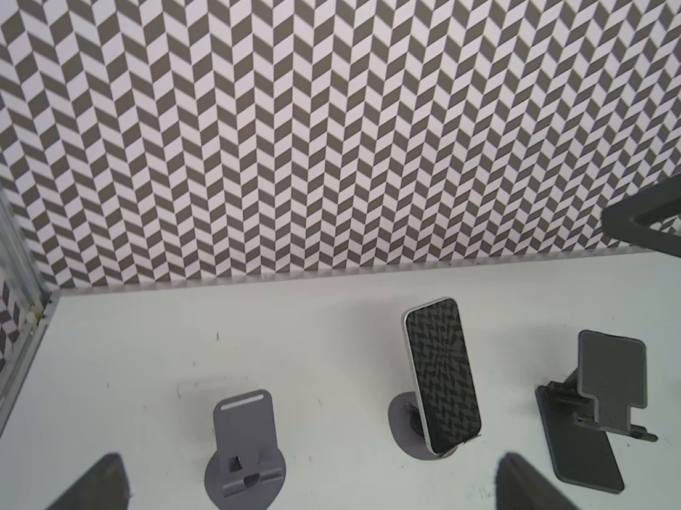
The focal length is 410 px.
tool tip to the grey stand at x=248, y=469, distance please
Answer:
39.1 cm
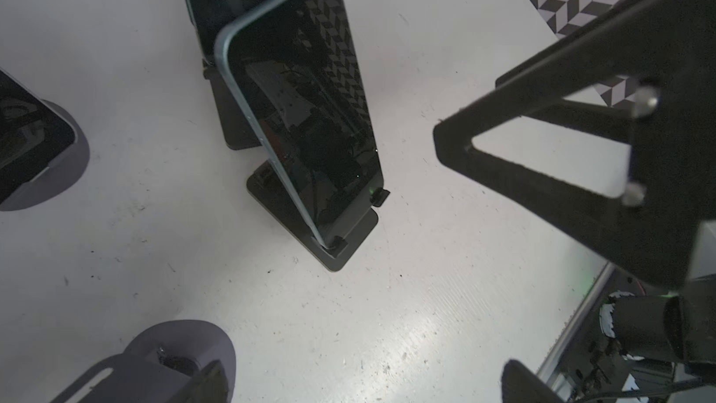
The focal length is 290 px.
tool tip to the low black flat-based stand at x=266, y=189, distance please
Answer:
20.3 cm
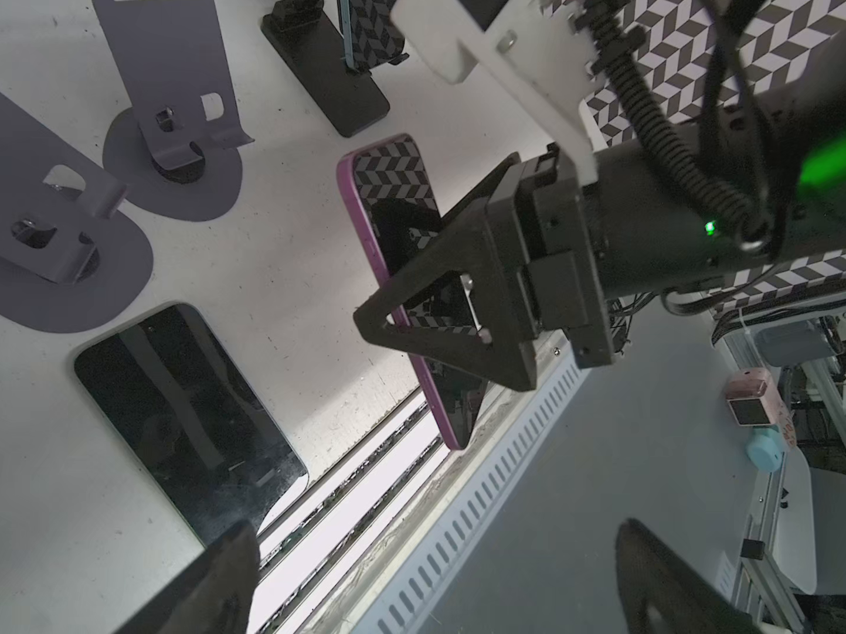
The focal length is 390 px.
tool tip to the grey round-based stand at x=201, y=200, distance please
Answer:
28.4 cm
